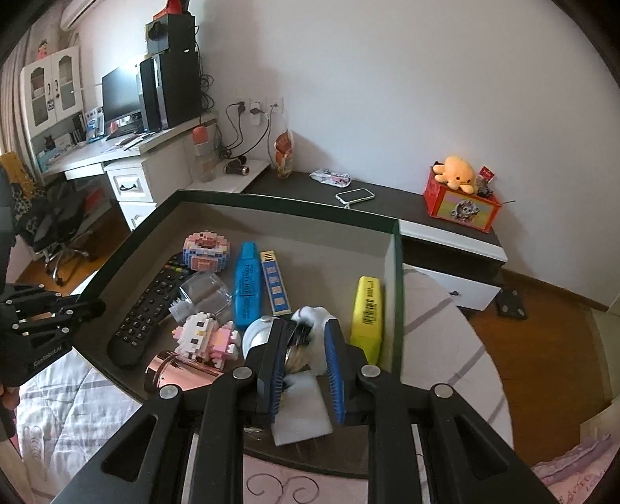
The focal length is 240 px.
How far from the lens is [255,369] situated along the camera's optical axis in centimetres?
7.9

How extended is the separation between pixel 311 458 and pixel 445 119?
46.03 inches

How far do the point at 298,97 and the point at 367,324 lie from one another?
41.67 inches

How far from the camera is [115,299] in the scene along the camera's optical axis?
0.19 metres

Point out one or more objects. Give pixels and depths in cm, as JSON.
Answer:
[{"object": "blue highlighter", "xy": [246, 288], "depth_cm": 21.5}, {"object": "yellow highlighter", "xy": [368, 312], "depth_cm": 20.0}, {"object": "blue-and-gold case", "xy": [275, 288], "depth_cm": 20.9}, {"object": "black hair clip", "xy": [299, 338], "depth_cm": 15.2}]

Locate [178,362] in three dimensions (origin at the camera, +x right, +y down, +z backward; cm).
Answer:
(-8.8, 7.3, -13.2)

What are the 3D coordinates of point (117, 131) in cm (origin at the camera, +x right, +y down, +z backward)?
(-121.0, -79.3, -103.0)

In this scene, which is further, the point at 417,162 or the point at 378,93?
the point at 417,162

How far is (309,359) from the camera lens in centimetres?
15.1

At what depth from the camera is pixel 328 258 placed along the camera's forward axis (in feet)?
0.89

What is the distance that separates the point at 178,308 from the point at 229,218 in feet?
0.45

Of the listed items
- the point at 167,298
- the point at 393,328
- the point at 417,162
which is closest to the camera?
the point at 393,328

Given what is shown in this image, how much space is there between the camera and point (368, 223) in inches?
9.85

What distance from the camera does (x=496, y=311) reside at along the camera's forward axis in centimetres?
104.0

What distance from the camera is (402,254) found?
20.6cm

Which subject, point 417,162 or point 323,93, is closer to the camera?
point 323,93

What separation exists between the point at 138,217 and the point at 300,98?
0.90 m

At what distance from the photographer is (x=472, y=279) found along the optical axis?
85.6 centimetres
